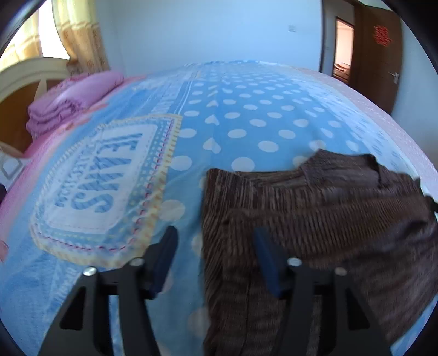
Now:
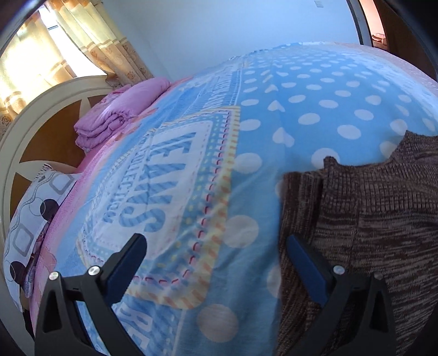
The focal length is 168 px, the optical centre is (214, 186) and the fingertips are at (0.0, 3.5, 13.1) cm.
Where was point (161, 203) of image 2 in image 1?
[110, 190]
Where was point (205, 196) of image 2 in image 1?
[146, 185]
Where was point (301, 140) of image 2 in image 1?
[226, 149]
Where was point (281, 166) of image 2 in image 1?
[206, 167]
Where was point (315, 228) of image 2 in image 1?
[226, 206]
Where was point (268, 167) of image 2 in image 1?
[196, 167]
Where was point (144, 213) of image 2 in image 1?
[94, 198]
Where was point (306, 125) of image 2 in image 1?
[233, 138]
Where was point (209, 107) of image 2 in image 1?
[156, 112]
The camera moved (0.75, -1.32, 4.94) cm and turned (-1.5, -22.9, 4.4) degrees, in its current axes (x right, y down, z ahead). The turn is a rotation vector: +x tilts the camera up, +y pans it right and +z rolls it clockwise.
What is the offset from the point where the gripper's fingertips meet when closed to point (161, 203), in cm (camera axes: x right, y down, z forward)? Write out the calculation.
Match in image 1: (110, 190)
Lens distortion: too large to triangulate
Depth by eye ~ 18.4 cm
Right of the camera ~ -6.0 cm
Down from the camera ~ 2.0 cm
From the fingertips = (right, down, depth) - fingertips = (-6.0, 2.0, 18.4) - (0.0, 3.5, 13.1) = (-6.0, -1.5, 5.3) cm
Would the fingertips close on that exact spot? no
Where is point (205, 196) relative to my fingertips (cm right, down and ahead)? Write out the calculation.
Match in image 1: (146, 185)
Lens distortion: small
Corrected for the turn = (146, 185) rotated by (1.5, 22.9, -4.4) degrees = (216, 183)
Parallax in y = 183 - 196 = -13 px
Pixels from centre = 183 - 186 = -3 px
Depth = (focal length * move down - pixels from centre * move ahead) / parallax = (168 * (-1.32) - (-3) * 4.94) / (-13) = (-221.76 - (-14.82)) / (-13) = -206.94 / (-13) = 15.9 cm
Right of the camera = (x - centre x) * depth / focal length = (205 - 214) * 15.9 / 168 = -0.9 cm
Down from the camera = (y - centre y) * depth / focal length = (196 - 186) * 15.9 / 168 = 0.9 cm
From the fingertips = (right, down, depth) - fingertips = (-0.9, 0.9, 15.9) - (0.0, 3.5, 13.1) = (-0.9, -2.6, 2.8) cm
Would the fingertips close on that exact spot? no
